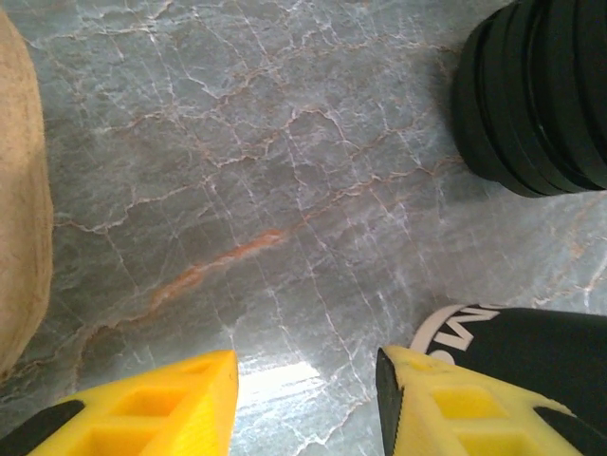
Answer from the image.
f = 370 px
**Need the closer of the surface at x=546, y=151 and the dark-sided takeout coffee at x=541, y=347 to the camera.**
dark-sided takeout coffee at x=541, y=347

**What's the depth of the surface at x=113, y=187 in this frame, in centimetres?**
12

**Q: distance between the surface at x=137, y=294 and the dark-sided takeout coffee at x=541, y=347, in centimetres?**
14

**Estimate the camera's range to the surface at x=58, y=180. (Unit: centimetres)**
12

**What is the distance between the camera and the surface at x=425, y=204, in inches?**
7

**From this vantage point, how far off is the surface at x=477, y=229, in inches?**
7

